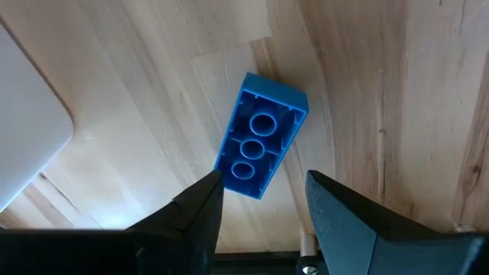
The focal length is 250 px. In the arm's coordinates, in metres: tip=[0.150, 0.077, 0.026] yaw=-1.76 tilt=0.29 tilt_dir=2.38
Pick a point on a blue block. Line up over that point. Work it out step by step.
Blue block: pixel (260, 134)
Going straight down, the gripper lands at: (272, 153)
Gap right in the picture ≈ -0.007 m
Gap up in the picture ≈ 0.012 m
Picture right, in the arm's axes = (cos(yaw), sin(yaw)) = (cos(-1.76), sin(-1.76)) = (-0.188, -0.982)
Picture up, in the arm's axes = (-sin(yaw), cos(yaw)) = (0.982, -0.188)
Move = gap right × picture right + gap up × picture up = -0.007 × (-0.188, -0.982) + 0.012 × (0.982, -0.188) = (0.013, 0.005) m
Target = tip + move = (0.150, 0.077) + (0.013, 0.005) = (0.163, 0.082) m
Length of the move = √(0.013² + 0.005²) = 0.014 m
Already lined up (within 0.02 m)? 0.014 < 0.02, so yes
